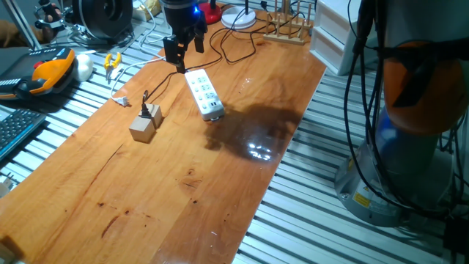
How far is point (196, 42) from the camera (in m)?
0.847
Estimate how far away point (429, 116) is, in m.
0.489
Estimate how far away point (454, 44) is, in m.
0.451
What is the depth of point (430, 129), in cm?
50.0
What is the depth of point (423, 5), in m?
0.448
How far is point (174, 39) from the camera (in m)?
0.725
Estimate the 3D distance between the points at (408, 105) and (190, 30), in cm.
49.1
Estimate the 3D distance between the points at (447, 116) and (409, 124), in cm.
5.0
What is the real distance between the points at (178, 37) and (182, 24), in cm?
3.1
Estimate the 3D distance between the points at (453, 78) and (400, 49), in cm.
8.0
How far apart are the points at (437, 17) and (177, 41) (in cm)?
51.6
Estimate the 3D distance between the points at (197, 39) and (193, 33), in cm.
5.0
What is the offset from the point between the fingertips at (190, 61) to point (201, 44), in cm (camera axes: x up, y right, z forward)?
4.3, 2.7, 0.3
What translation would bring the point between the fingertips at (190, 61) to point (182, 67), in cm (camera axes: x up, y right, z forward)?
-2.5, -1.3, -4.5
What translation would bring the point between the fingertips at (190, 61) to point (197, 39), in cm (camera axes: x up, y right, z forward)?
5.3, 1.7, -0.1
